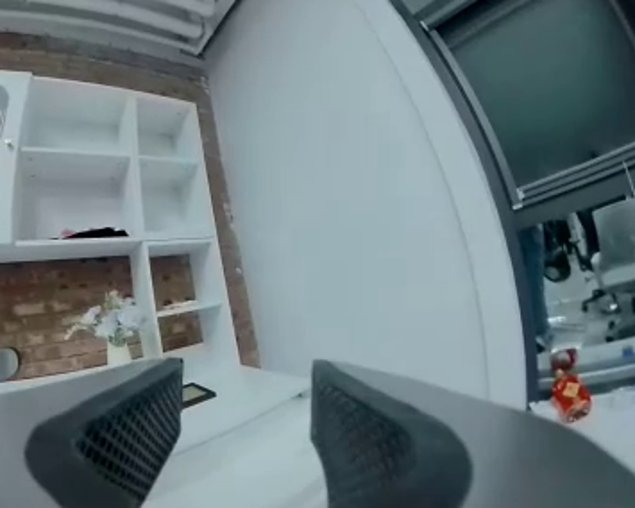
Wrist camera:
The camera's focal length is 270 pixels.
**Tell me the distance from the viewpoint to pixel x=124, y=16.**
0.818 m

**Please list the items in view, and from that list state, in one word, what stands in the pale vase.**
Flowers

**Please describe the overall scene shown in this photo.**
The photo shows an indoor space viewed at a tilt, with a white shelving unit standing against a brick wall and a vase of pale flowers on its lower surface. A large plain white panel fills the centre, and a dark-framed window or opening on the right reveals an office chair beyond, with a red and gold ornament nearby. Two dark, textured gripper fingers extend into the foreground.

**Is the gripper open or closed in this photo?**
The gripper is open.

